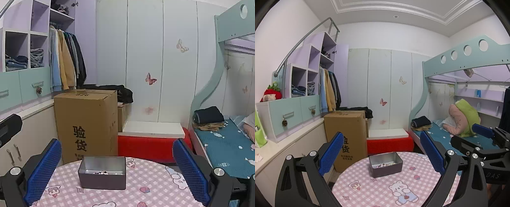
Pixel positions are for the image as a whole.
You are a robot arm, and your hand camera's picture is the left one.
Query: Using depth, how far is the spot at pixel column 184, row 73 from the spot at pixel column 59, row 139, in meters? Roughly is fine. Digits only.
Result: 1.4
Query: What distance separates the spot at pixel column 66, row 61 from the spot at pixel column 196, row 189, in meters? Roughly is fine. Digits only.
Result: 1.4
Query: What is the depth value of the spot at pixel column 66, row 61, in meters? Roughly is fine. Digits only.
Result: 1.3
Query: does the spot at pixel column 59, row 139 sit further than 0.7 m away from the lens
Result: Yes
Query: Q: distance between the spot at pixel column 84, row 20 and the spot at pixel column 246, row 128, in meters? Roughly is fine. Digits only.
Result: 2.1
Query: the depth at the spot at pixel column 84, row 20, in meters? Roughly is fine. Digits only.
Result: 1.5
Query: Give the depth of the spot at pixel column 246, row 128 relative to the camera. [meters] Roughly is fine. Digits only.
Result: 1.2
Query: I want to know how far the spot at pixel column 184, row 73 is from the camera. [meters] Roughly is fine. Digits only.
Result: 1.6
